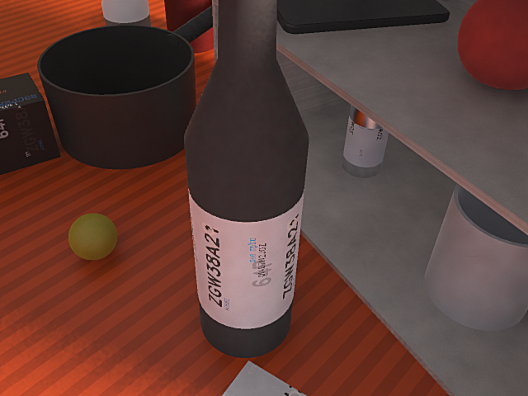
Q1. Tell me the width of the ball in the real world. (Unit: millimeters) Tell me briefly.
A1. The real-world width of the ball is close to 41 mm.

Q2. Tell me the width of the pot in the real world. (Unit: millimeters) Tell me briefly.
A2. The real-world width of the pot is close to 158 mm.

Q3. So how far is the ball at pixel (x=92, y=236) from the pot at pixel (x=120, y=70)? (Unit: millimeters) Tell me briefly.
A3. The distance from the ball at pixel (x=92, y=236) to the pot at pixel (x=120, y=70) is 300 mm.

